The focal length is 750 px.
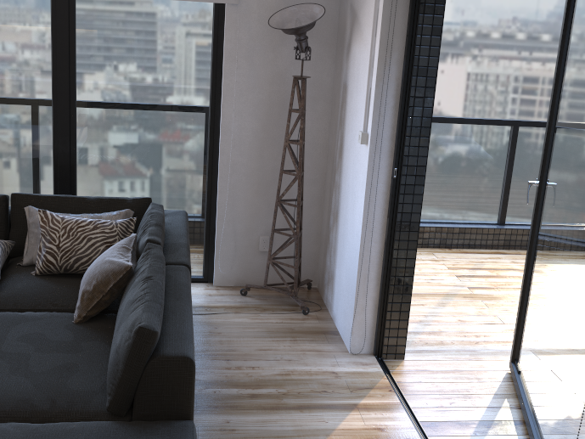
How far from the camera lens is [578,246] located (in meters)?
3.00

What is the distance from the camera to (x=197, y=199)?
15.9 feet

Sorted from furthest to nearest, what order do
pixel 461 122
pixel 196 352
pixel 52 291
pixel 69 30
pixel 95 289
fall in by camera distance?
pixel 461 122 > pixel 69 30 > pixel 196 352 > pixel 52 291 > pixel 95 289

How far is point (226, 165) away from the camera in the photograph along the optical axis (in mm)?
4719

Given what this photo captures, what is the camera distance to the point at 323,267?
486 centimetres

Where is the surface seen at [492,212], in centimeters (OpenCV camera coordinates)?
(166, -6, 630)

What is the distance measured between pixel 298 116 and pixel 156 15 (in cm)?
106

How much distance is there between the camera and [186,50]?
457 centimetres

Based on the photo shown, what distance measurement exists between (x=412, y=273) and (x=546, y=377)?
0.93 meters

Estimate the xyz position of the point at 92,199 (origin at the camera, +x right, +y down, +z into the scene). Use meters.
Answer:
(-1.12, -0.11, 4.21)

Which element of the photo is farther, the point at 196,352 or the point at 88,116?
the point at 88,116

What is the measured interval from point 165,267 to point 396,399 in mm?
1276

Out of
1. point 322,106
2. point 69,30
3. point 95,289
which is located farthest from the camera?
point 322,106

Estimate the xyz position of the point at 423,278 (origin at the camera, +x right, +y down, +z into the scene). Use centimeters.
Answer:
(94, 42, 547)

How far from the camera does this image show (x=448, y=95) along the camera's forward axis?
40.9 metres

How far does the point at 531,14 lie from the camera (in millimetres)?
38851

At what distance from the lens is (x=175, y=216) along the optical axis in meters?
4.35

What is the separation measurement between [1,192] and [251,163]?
157 centimetres

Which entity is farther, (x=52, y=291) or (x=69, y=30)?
(x=69, y=30)

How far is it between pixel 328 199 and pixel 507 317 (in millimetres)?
1376

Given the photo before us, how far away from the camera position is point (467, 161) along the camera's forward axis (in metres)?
6.14

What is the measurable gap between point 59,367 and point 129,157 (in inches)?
79.3

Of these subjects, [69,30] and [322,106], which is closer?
[69,30]
